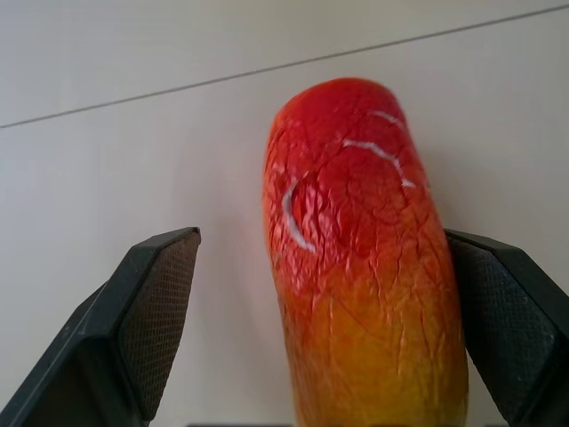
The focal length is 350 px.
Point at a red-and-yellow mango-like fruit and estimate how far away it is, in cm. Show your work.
Position in the image: (356, 242)
Edge pixels: (273, 274), (446, 244)
Apparent size = √((446 - 273)² + (274 - 244)²) = 176 px
Real size ≈ 4.0 cm
Distance from the camera = focal length × real size / apparent size = 350 × 4.0 / 176 = 8.0 cm
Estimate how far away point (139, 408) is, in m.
0.07
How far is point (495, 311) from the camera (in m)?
0.07
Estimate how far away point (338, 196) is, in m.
0.08
